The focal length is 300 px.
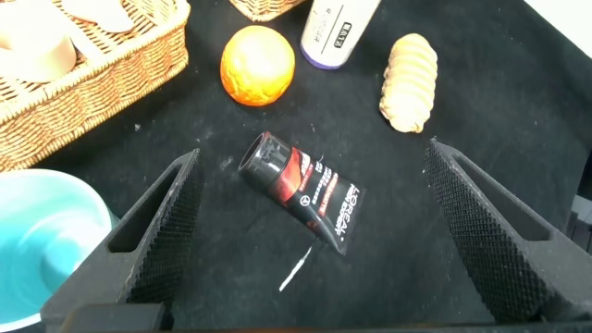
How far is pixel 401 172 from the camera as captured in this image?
0.347 meters

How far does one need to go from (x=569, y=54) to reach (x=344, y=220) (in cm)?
60.6

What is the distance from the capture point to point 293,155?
26.7cm

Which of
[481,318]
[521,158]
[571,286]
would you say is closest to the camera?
[571,286]

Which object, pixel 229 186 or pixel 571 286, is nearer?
pixel 571 286

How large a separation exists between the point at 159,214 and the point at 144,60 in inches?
9.03

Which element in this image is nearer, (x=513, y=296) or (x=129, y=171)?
(x=513, y=296)

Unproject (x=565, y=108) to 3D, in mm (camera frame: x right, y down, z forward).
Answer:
(455, -94, 489)

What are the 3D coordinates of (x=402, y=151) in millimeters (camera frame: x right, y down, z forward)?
(135, -17, 359)

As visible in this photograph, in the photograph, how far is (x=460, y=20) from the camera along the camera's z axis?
0.500 metres

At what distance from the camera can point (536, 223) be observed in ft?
0.263

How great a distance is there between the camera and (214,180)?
281 mm

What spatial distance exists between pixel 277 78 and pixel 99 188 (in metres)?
0.183

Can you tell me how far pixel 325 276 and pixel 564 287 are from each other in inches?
8.89

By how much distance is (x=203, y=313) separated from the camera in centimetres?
23.6

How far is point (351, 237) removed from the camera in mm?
298

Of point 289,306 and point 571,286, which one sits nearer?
point 571,286

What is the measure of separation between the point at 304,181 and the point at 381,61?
0.783ft

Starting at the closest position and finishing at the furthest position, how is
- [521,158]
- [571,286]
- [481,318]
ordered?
[571,286] < [481,318] < [521,158]

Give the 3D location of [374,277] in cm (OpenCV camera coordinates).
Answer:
(8.1, 10.9, 28.9)

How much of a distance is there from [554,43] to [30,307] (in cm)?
82.5

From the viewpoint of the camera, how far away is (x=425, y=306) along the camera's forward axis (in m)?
0.293

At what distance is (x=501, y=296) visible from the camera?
0.262ft
